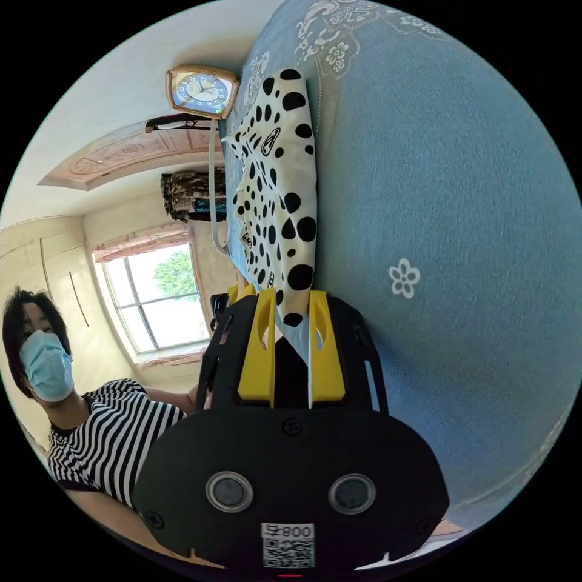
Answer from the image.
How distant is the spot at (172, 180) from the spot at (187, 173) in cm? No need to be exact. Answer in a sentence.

From the spot at (187, 173) to the spot at (172, 180) it is 21 centimetres.

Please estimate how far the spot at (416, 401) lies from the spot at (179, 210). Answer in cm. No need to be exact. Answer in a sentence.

From the spot at (416, 401) to the spot at (179, 210) it is 256 centimetres.

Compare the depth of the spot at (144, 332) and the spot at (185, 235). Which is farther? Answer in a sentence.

Comparing the spot at (144, 332) with the spot at (185, 235), the object at greater depth is the spot at (144, 332).

